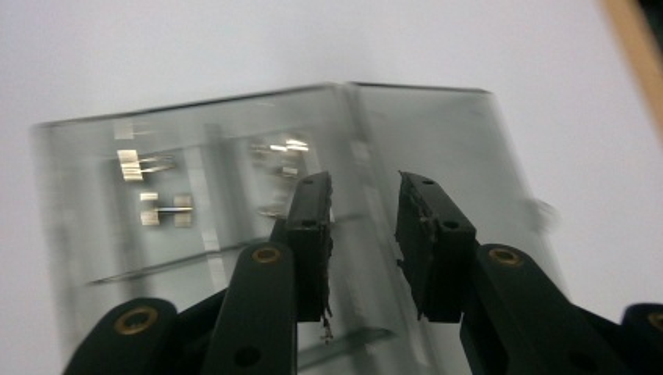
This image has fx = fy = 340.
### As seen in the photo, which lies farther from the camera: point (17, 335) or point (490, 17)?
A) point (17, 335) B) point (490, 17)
B)

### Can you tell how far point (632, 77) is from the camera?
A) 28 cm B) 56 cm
A)

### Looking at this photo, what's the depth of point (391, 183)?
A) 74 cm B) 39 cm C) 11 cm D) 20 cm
D)

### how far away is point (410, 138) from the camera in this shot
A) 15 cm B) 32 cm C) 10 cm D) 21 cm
D)

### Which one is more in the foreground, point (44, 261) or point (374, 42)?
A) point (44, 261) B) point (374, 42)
A)

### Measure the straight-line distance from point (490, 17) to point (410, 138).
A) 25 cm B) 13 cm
B)

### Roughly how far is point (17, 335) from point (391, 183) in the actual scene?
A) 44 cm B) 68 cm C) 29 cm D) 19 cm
D)

